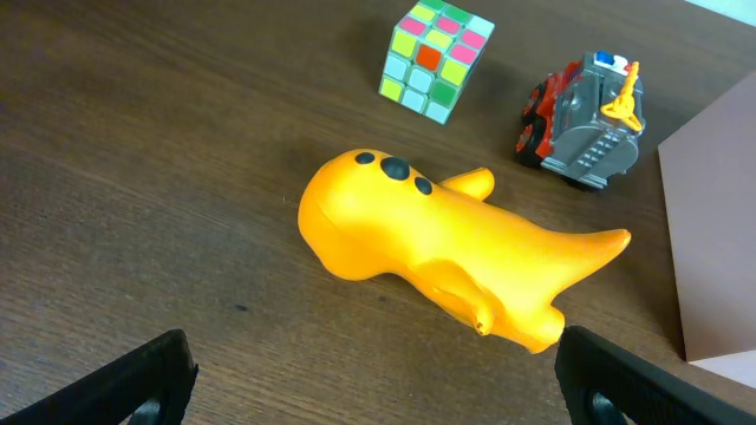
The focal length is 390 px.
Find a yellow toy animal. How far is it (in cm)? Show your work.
Position in the image: (437, 246)
Edge pixels: (311, 182), (569, 286)
Size in the image = sqrt((569 - 311)^2 + (286 - 182)^2) = 278 px
True size: about 13.0 cm
Depth = focal length * true size / size in the image = 390 * 13.0 / 278 = 18.2 cm
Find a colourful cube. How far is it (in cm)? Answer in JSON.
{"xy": [436, 58], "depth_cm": 25.0}
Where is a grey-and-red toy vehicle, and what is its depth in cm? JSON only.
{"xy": [586, 118], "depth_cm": 22.3}
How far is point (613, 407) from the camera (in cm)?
8.1
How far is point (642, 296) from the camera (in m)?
0.250
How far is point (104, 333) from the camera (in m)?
0.179
